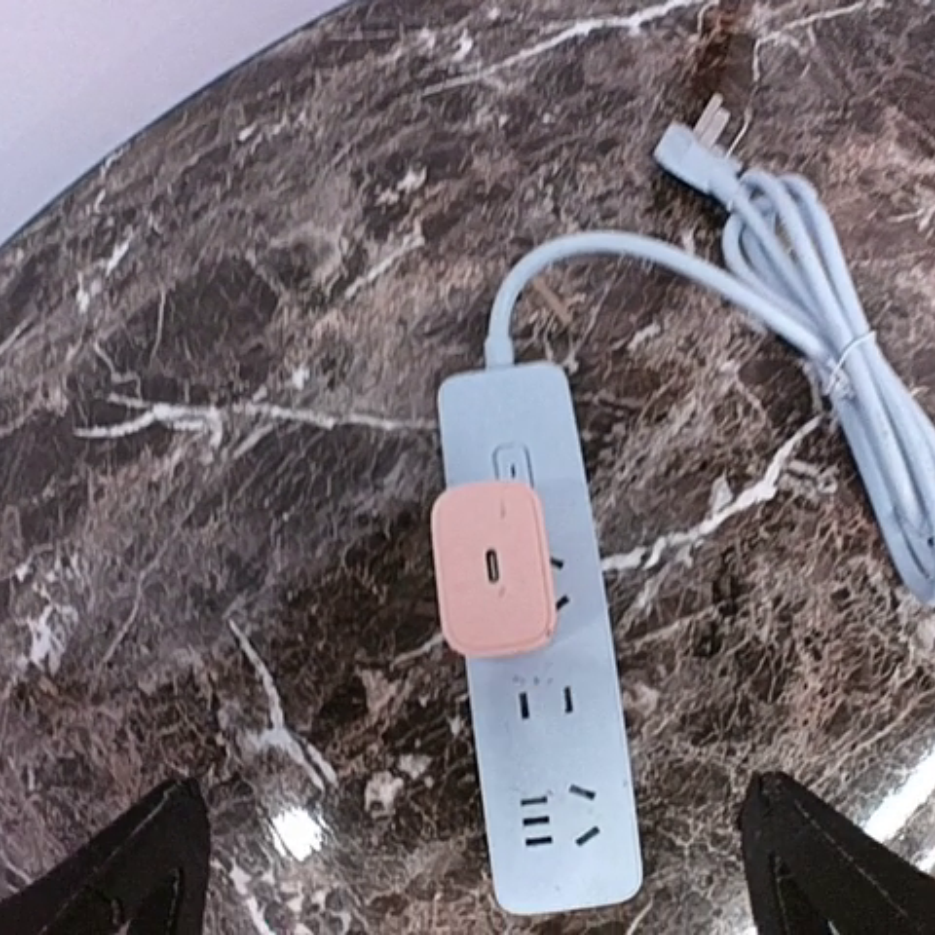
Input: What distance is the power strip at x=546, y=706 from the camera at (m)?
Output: roughly 0.185 meters
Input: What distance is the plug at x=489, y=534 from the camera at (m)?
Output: roughly 0.161 meters
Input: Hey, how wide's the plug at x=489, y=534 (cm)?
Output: roughly 2.8 centimeters
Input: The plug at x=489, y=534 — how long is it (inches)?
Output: roughly 1.7 inches
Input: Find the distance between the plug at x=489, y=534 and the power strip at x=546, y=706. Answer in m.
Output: roughly 0.061 meters
